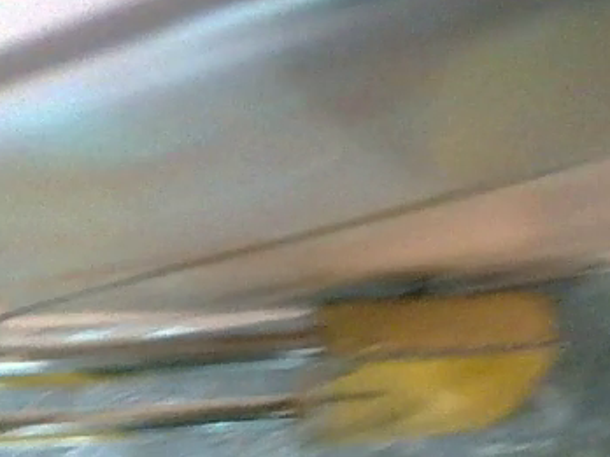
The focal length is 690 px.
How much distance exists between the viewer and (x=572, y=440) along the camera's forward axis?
0.092m

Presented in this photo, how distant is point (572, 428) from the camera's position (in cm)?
9.2

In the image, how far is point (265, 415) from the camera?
0.110 metres

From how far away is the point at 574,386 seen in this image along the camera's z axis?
0.305 ft

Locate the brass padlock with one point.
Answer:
(439, 363)

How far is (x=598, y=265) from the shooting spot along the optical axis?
92 mm

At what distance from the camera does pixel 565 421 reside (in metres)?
0.092

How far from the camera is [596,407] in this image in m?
0.091
